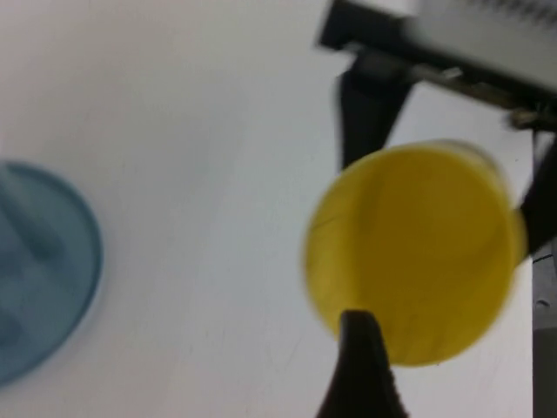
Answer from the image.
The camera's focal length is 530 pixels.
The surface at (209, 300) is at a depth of 17 in.
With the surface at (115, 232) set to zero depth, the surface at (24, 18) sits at 4 in.
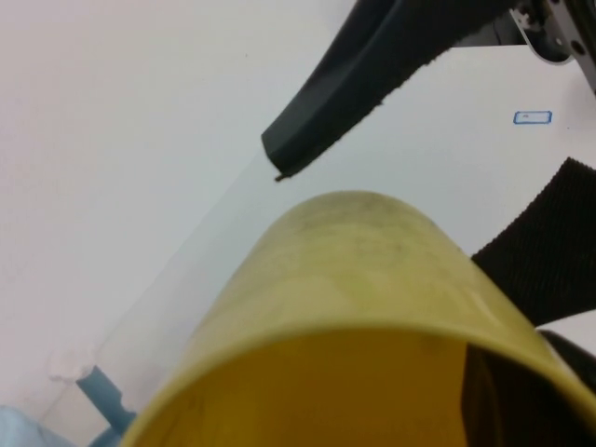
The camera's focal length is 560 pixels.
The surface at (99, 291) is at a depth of 23 in.
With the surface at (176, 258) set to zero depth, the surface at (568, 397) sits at -22 in.
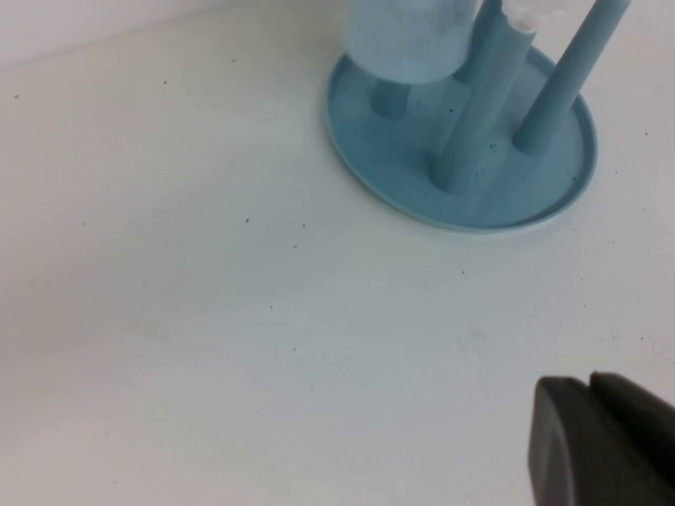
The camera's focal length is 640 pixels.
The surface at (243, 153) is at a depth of 17 in.
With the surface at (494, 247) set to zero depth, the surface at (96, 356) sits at -3 in.
